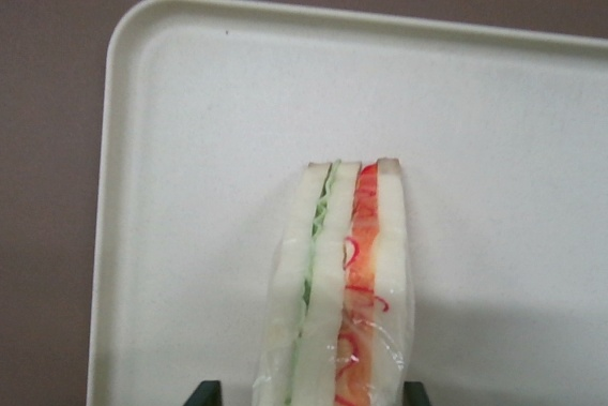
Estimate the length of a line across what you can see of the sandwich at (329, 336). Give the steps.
True size ≈ 5.1 cm
Edge pixels: (265, 326), (411, 350)
Apparent size = sqrt((411 - 265)^2 + (350 - 326)^2) = 148 px
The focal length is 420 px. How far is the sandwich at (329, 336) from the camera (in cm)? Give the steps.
Distance = focal length * true size / apparent size = 420 * 5.1 / 148 = 14.5 cm
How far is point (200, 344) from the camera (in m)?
0.219
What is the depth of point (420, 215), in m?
0.212
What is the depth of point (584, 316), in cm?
21.4
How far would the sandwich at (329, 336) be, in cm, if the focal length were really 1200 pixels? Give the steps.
Distance = focal length * true size / apparent size = 1200 * 5.1 / 148 = 41.4 cm
